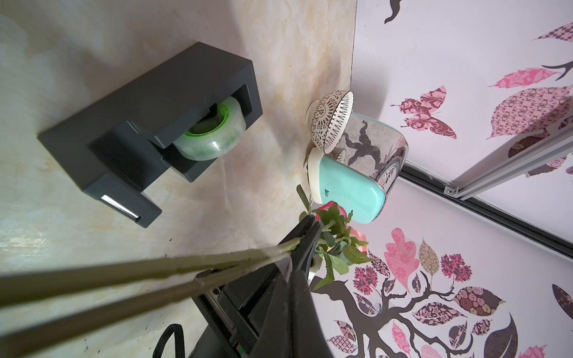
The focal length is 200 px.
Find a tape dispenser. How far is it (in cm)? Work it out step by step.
Position in the image: (148, 117)
Opposite edges: (81, 190), (240, 56)
Span in the image = sqrt((240 - 81)**2 + (190 - 56)**2) = 208 px
Real span ~ 11.2 cm
Distance = focal length * real span / span in the image = 200 * 11.2 / 208 = 10.8 cm
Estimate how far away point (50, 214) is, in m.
0.124
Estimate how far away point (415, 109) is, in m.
0.547
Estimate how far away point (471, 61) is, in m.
0.387
